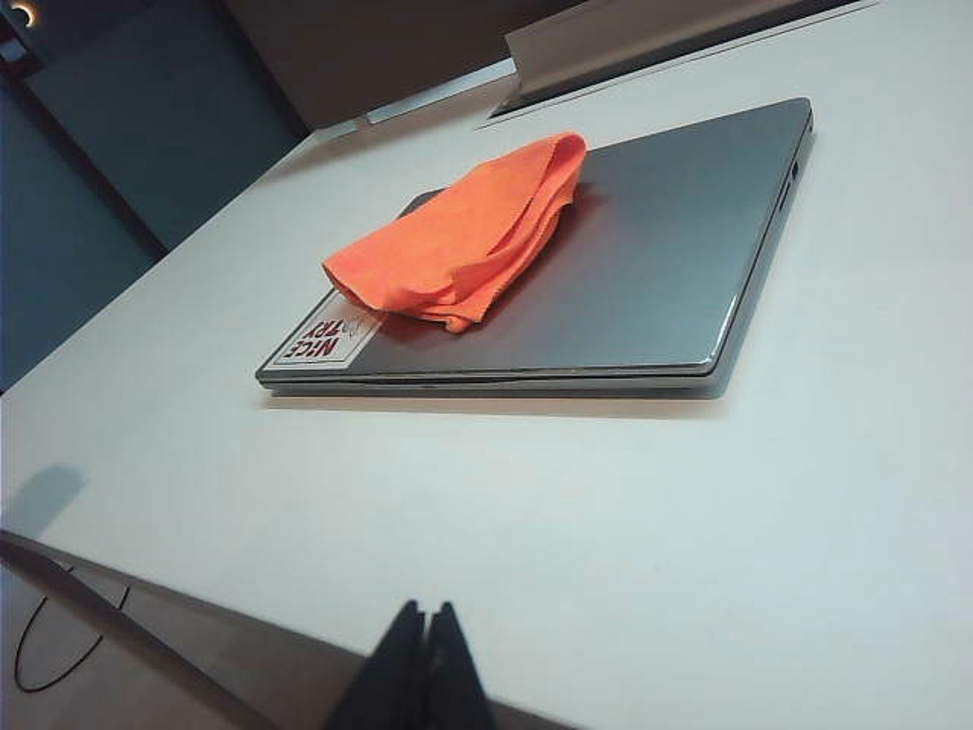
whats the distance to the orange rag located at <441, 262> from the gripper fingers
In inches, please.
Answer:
Approximately 13.4 inches.
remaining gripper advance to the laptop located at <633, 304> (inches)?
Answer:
Approximately 9.2 inches.
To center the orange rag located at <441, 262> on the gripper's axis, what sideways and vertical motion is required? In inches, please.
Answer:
Left: 1.2 inches, then down: 3.4 inches.
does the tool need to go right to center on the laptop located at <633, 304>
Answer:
Yes.
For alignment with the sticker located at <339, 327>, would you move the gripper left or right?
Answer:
Left.
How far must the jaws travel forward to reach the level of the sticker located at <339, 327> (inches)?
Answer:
Approximately 13.6 inches.
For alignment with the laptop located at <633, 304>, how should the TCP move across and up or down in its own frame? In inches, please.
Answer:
Right: 2.7 inches, then down: 2.6 inches.
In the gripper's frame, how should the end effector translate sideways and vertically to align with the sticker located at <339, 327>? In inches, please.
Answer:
Left: 4.1 inches, then down: 5.6 inches.
